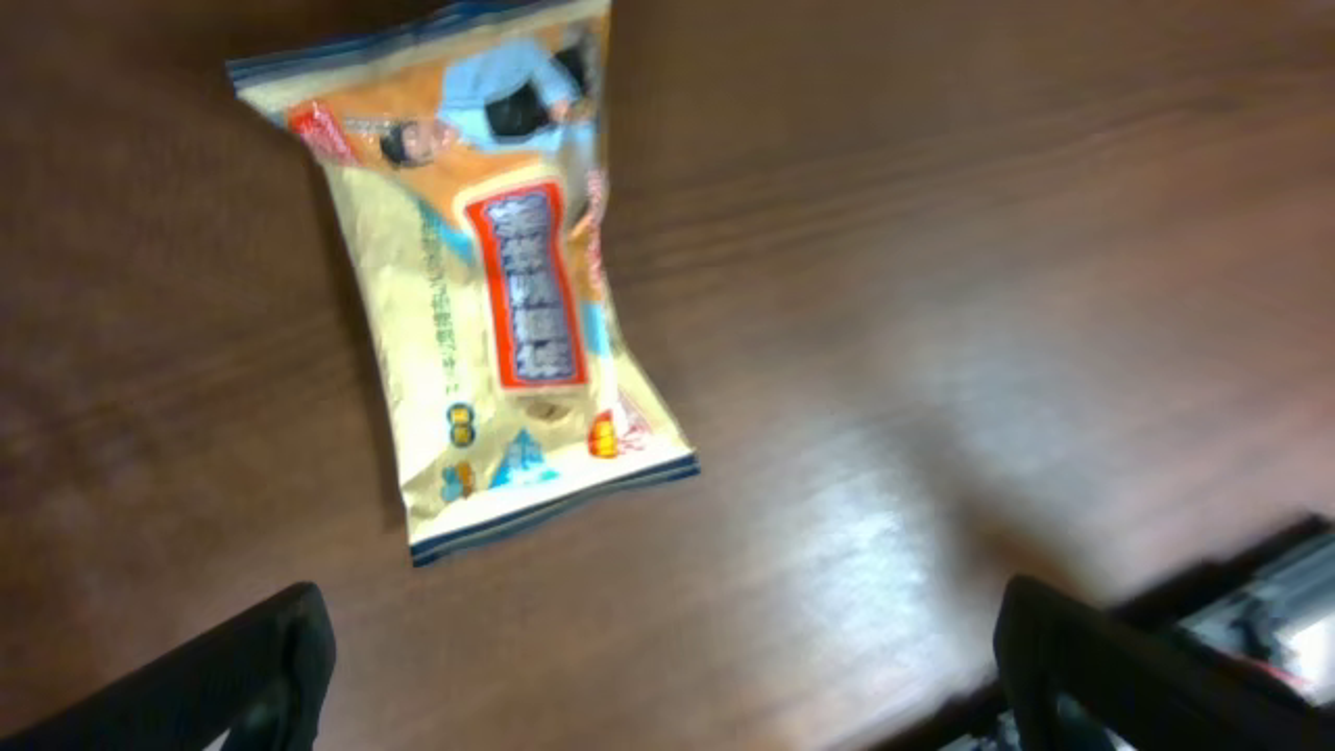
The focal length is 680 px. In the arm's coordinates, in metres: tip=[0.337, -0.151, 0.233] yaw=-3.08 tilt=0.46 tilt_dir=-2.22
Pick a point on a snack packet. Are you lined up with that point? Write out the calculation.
Snack packet: at (443, 107)
Spot straight below the gripper: (515, 391)
Error right in the picture: about -0.029 m
Error up in the picture: about 0.117 m
Picture right, in the arm's axes = (cos(yaw), sin(yaw)) = (cos(-3.08), sin(-3.08)) = (-0.998, -0.062)
Picture up, in the arm's axes = (-sin(yaw), cos(yaw)) = (0.062, -0.998)
Move = error right * picture right + error up * picture up = -0.029 * (-0.998, -0.062) + 0.117 * (0.062, -0.998) = (0.036, -0.115) m
Goal = tip + move = (0.337, -0.151) + (0.036, -0.115) = (0.373, -0.266) m
Distance to move = sqrt(0.036^2 + (-0.115)^2) = 0.121 m
Lined up (within 0.02 m)? 0.121 >= 0.02, so no
